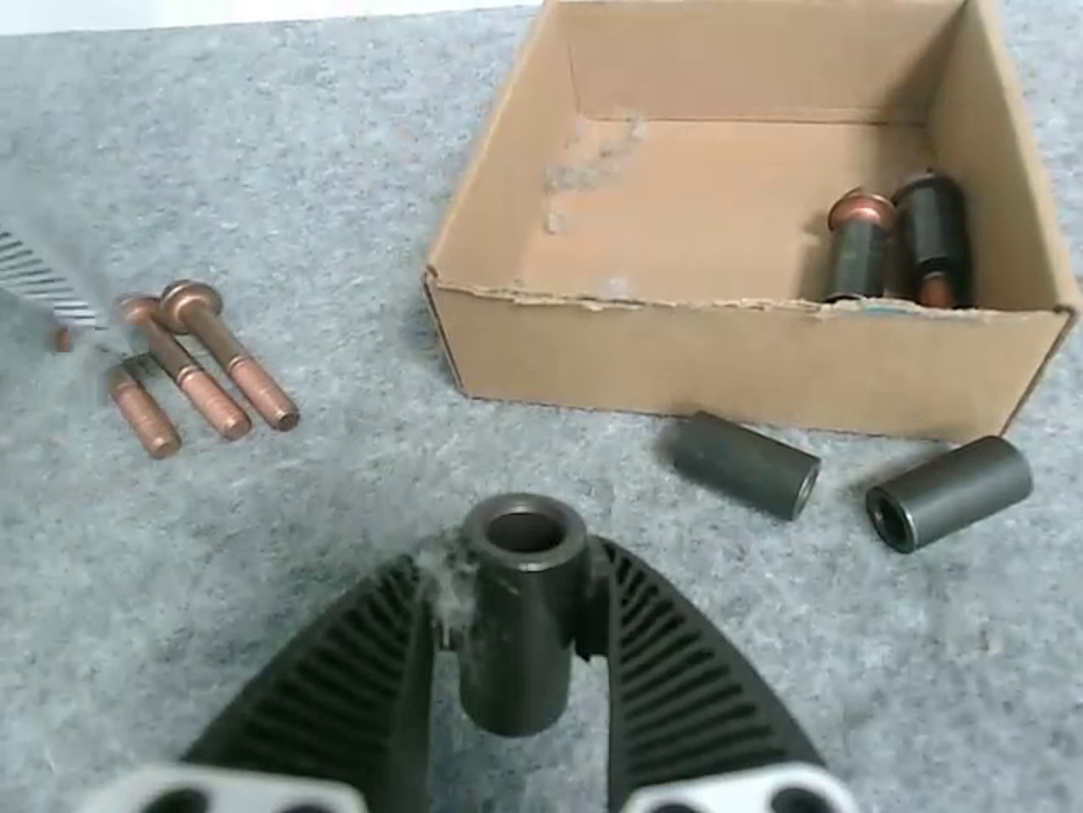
Question: In the actual world, the dark grey metal cylindrical sleeve at pixel x=968, y=483 is how far from the brown cardboard box at pixel x=630, y=258 (cm)? A rough figure will do.
Answer: Around 13 cm

Question: what is distance of the dark grey metal cylindrical sleeve at pixel x=968, y=483 to the camera
I need it in cm. A rough figure will do.
Answer: Around 18 cm

